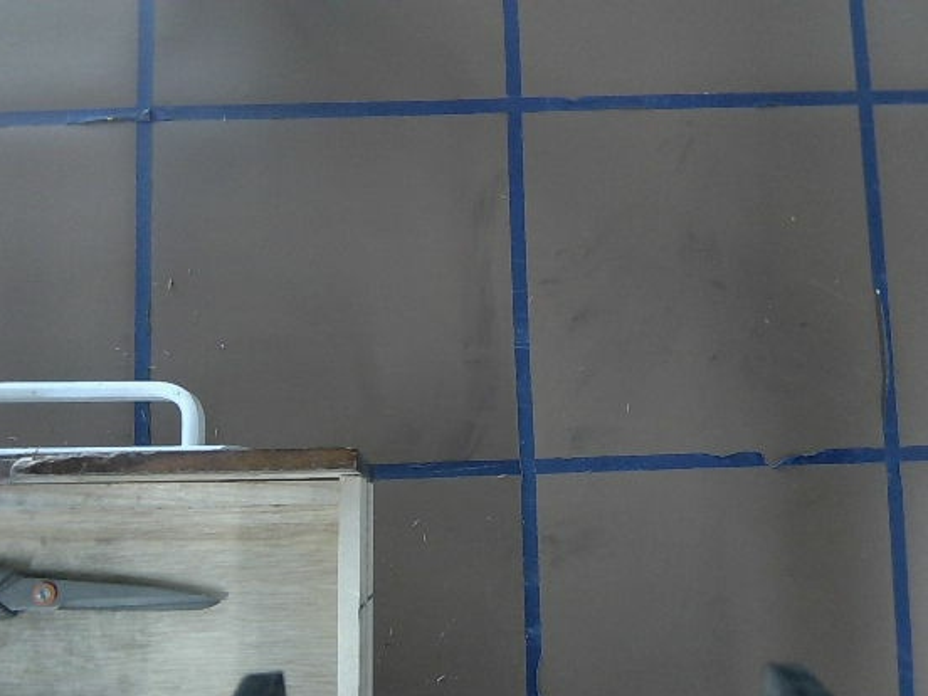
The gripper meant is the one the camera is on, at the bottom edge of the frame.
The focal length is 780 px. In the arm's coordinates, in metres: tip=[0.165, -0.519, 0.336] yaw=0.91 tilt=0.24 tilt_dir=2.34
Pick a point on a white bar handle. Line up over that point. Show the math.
White bar handle: at (7, 390)
Where the gripper would land: (468, 567)
Error right in the image ≈ -0.210 m
Error up in the image ≈ 0.093 m
Image right, in the arm's axes = (cos(yaw), sin(yaw)) = (cos(0.91), sin(0.91)) = (0.614, 0.790)
Image up, in the arm's axes = (-sin(yaw), cos(yaw)) = (-0.790, 0.614)
Move = error right × image right + error up × image up = -0.210 × (0.614, 0.790) + 0.093 × (-0.790, 0.614) = (-0.202, -0.109) m
Target = tip + move = (0.165, -0.519) + (-0.202, -0.109) = (-0.037, -0.628) m
Distance to move = √((-0.202)² + (-0.109)²) = 0.230 m
Lined up already (within 0.02 m)? 0.230 ≥ 0.02, so no
